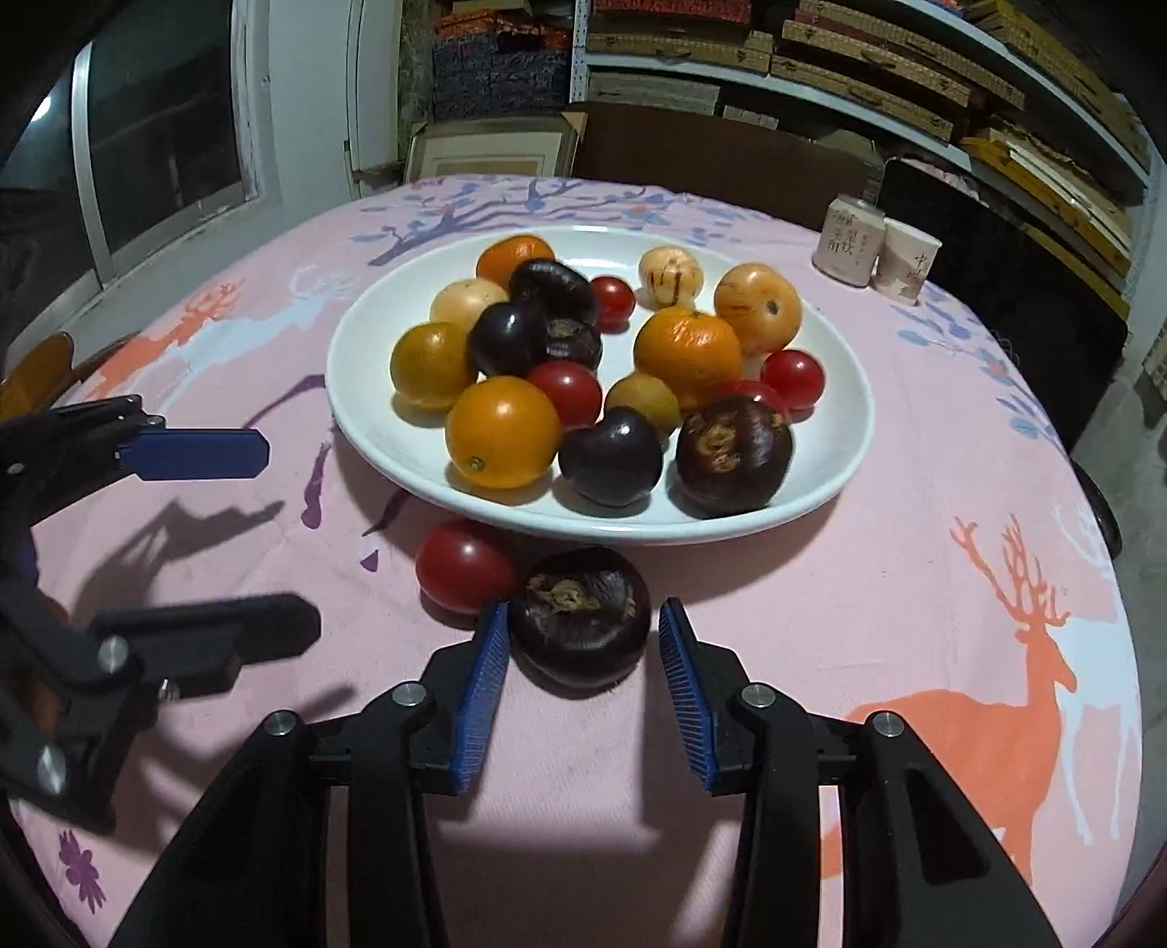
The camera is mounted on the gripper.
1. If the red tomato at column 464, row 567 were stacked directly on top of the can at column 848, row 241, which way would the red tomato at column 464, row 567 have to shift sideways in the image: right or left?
right
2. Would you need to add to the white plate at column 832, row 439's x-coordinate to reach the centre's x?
no
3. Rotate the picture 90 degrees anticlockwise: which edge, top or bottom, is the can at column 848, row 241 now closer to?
top
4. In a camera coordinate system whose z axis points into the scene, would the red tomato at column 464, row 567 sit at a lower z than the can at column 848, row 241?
yes
